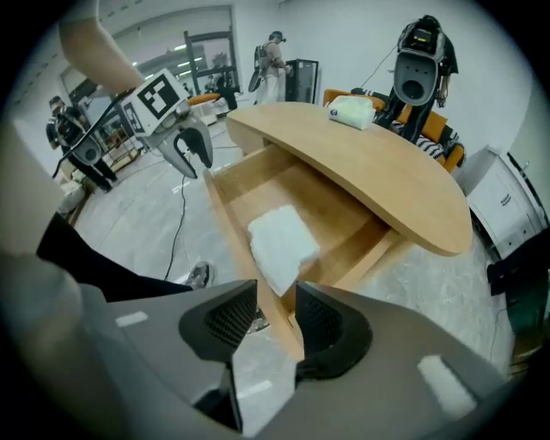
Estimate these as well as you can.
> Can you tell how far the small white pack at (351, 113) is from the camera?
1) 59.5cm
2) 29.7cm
2) 29.7cm
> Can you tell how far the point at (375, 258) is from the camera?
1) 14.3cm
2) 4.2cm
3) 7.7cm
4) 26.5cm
1) 14.3cm
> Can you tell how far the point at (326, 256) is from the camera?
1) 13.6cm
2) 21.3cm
2) 21.3cm
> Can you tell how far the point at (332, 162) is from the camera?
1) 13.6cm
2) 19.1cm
2) 19.1cm
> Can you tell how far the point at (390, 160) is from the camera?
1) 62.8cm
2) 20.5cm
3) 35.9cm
2) 20.5cm
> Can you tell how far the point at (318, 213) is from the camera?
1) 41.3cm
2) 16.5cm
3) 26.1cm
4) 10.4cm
3) 26.1cm
